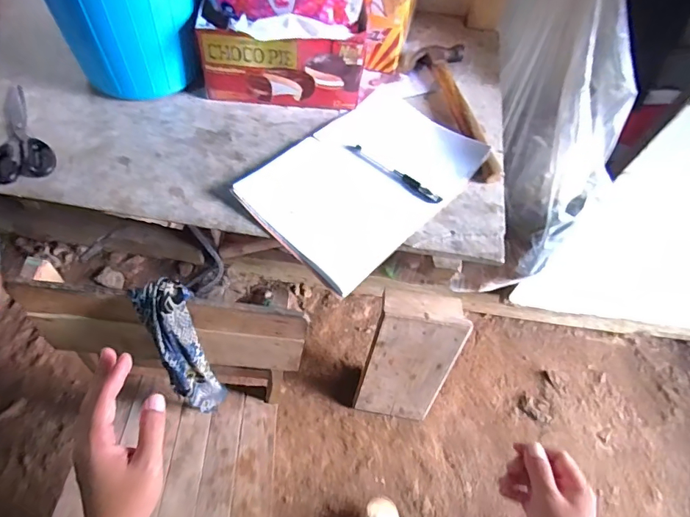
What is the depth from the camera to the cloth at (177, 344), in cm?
69.3
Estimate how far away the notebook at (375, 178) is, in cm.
62.1
